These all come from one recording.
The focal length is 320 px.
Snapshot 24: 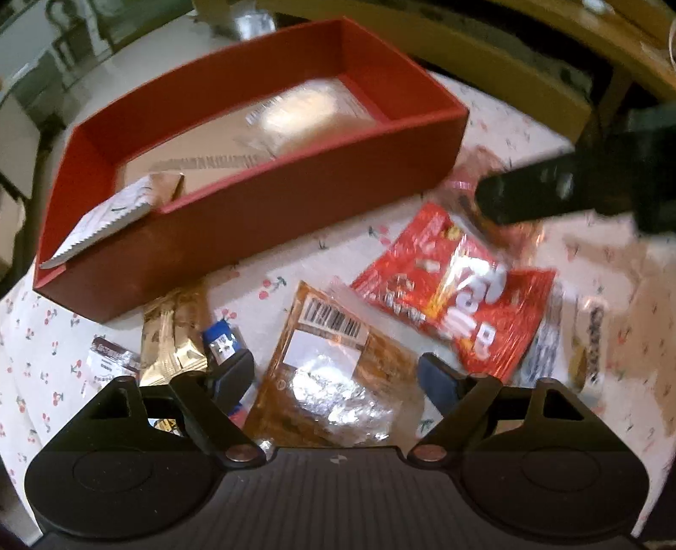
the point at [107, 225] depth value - 12.3 centimetres.
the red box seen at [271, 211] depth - 17.1 centimetres.
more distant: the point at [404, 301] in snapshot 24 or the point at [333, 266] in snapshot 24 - The point at [333, 266] in snapshot 24.
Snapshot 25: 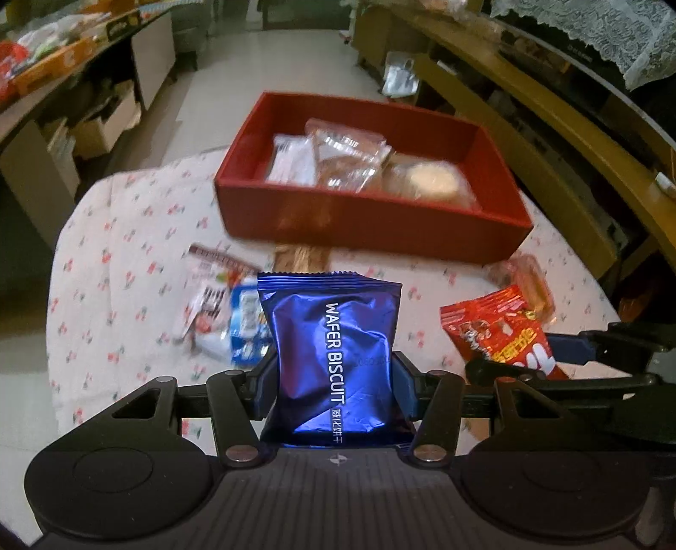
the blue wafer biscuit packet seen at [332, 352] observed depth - 13.9 centimetres.
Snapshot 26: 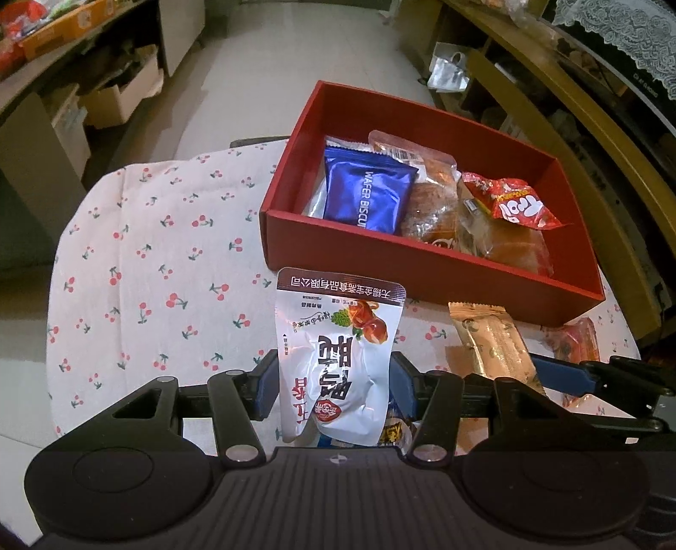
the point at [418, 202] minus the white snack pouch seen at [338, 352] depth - 10.6 centimetres.
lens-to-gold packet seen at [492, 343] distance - 17.5 centimetres.
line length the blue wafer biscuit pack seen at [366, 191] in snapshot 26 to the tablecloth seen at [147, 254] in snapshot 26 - 19.0 centimetres.
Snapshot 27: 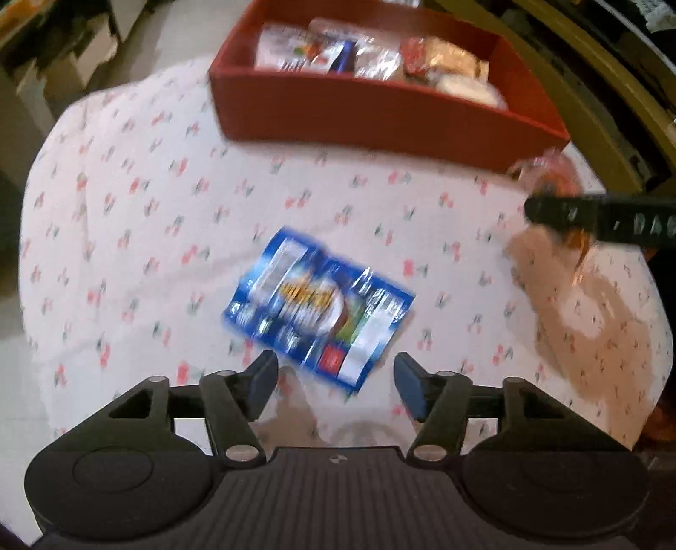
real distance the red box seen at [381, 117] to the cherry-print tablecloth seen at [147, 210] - 18.3 centimetres.
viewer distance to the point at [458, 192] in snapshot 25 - 30.8 centimetres.
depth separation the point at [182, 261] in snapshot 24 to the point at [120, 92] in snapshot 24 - 82.6 centimetres.
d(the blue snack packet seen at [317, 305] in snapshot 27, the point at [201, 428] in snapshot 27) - 9.9 centimetres.
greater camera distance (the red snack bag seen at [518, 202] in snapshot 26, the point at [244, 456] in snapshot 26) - The red snack bag seen at [518, 202] in snapshot 26.
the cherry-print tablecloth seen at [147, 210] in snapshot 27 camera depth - 19.6 centimetres.
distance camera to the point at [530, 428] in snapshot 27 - 6.0 centimetres.
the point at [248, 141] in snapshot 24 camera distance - 25.3 centimetres.
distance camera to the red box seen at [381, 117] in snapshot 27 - 21.2 centimetres.
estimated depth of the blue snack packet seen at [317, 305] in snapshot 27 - 18.0 centimetres.
